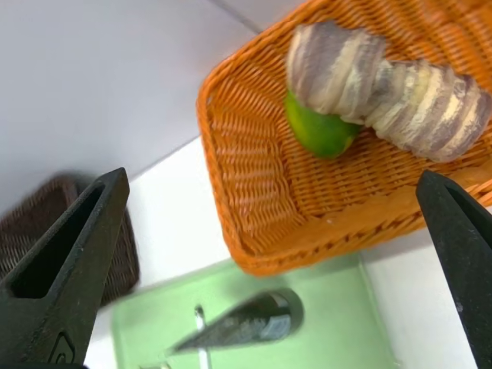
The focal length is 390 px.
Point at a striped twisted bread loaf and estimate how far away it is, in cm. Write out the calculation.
Location: (388, 96)
Edges: (289, 49), (483, 132)
Span in pixels = √((483 − 289)² + (132 − 49)²) = 211 px
Real span ≈ 14.6 cm
Depth = focal length × real span / span in pixels = 390 × 14.6 / 211 = 27.0 cm
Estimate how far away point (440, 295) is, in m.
0.307
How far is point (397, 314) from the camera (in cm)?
32.6
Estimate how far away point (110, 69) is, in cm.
34.1
